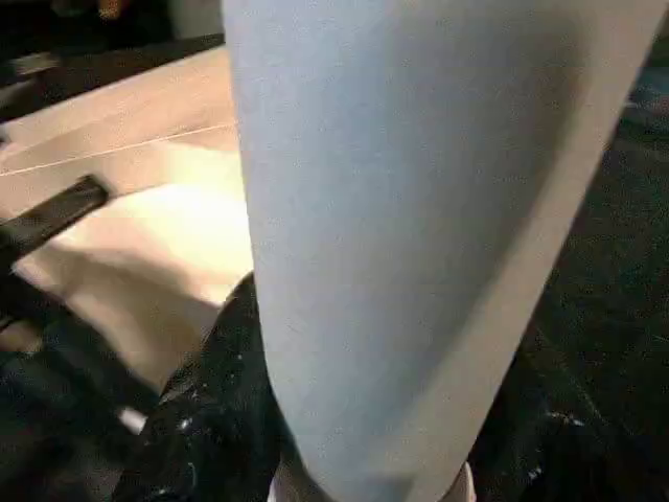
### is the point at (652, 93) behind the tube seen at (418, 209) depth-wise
Yes.

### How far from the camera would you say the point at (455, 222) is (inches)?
Roughly 1.8 inches from the viewpoint.

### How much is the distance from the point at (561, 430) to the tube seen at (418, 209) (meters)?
Roughly 0.044 meters.

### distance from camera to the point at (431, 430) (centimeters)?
Its depth is about 7.0 centimeters.

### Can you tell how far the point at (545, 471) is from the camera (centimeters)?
Depth: 6.4 centimeters.

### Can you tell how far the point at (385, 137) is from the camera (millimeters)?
Close to 42 millimeters.

